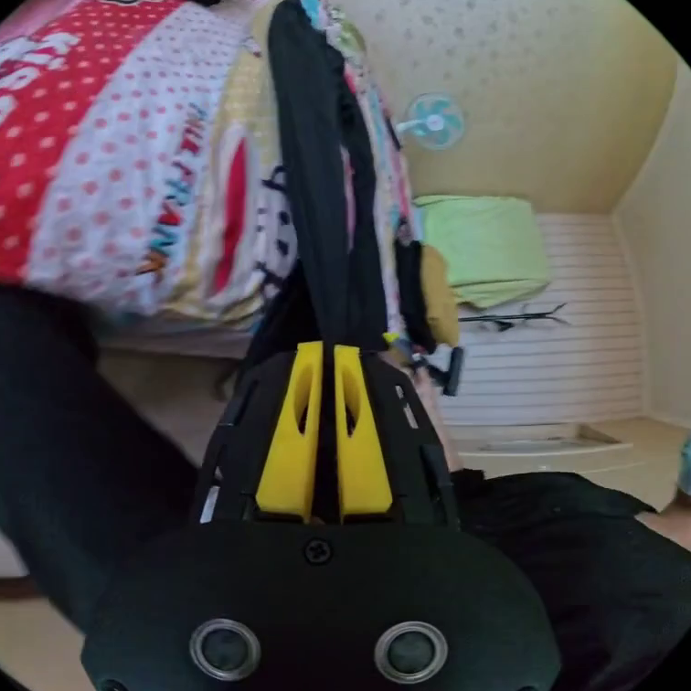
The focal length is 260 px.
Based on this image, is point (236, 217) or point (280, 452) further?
point (236, 217)

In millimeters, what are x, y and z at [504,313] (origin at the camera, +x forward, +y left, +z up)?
(1970, -1365, 274)

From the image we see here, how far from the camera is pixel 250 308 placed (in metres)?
0.234

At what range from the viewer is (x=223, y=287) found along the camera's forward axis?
0.200m

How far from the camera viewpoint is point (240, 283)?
0.213 meters

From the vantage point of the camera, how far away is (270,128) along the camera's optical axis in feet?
0.703

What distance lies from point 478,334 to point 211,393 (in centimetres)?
219.6

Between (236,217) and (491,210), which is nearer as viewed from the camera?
(236,217)

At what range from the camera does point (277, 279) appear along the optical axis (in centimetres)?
24.9

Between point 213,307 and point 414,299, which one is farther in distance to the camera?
point 414,299

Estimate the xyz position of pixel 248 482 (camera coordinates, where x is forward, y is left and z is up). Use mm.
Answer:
(62, 27, -38)

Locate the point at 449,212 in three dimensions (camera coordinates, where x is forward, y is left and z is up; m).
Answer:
(1.848, -0.854, 1.081)

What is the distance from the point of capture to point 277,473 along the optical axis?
0.216 ft

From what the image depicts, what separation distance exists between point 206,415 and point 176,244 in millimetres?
662

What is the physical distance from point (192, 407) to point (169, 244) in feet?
2.065

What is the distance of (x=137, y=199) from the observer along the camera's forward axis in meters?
0.114

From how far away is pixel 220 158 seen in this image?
0.565 ft

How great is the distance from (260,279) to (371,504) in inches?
8.51

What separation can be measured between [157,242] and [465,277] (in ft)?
6.803

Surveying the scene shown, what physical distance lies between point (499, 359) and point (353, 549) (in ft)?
8.251

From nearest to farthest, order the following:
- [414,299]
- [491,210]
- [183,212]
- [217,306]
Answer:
[183,212] < [217,306] < [414,299] < [491,210]

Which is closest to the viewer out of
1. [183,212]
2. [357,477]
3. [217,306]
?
[357,477]

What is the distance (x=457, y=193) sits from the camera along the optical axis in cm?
183.2
